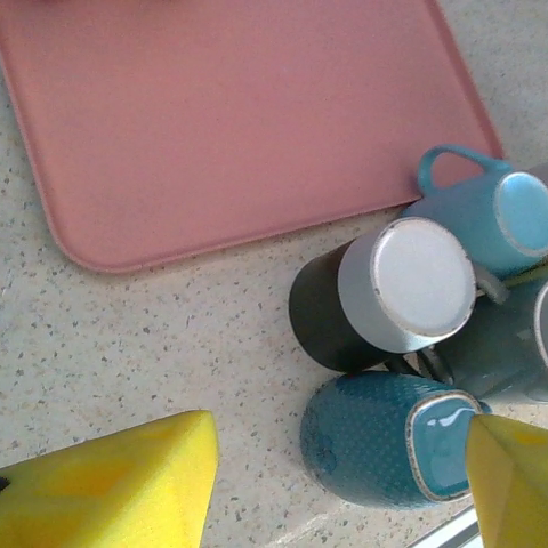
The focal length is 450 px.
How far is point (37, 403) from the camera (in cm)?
23.7
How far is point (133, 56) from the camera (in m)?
0.307
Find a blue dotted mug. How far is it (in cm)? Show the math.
Position in the image: (386, 438)
Edge pixels: (374, 505), (402, 375)
Span in the image = √((402 - 374)² + (505 - 375)²) = 133 px
Physical span ≈ 7.0 cm
Depth = focal length × physical span / span in the image = 450 × 7.0 / 133 = 23.7 cm
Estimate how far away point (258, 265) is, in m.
0.308
